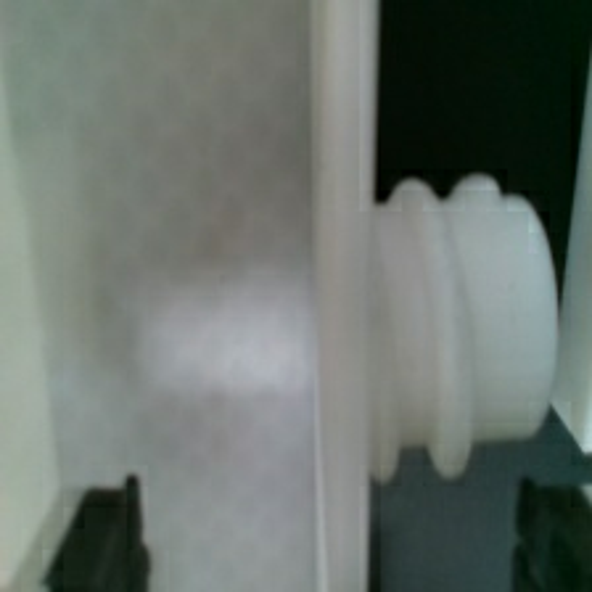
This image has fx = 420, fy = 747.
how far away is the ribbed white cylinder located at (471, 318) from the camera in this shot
About 5.1 centimetres
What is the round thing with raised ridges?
A threaded cylindrical piece, like a bottle neck
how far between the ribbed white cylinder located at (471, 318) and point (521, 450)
About 6.2 centimetres
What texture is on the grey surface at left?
A faint, repeating mottled pattern
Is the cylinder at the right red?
No, the cylinder at the right is white.
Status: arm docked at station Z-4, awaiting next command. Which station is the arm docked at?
Z-4
